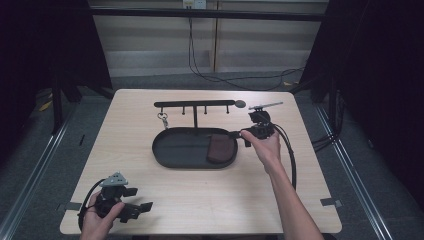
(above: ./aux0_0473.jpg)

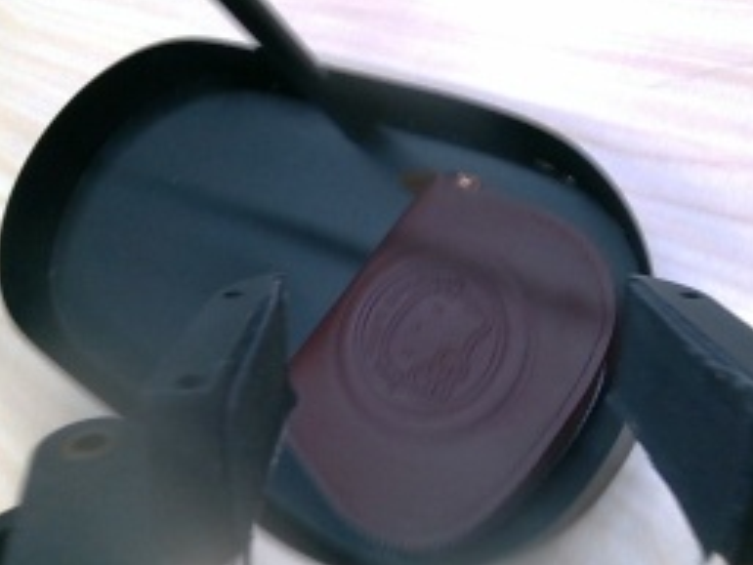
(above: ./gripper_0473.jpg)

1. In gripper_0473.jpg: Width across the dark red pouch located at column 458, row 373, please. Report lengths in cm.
10.7 cm.
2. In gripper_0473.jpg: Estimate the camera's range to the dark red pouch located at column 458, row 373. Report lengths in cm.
18.3 cm.
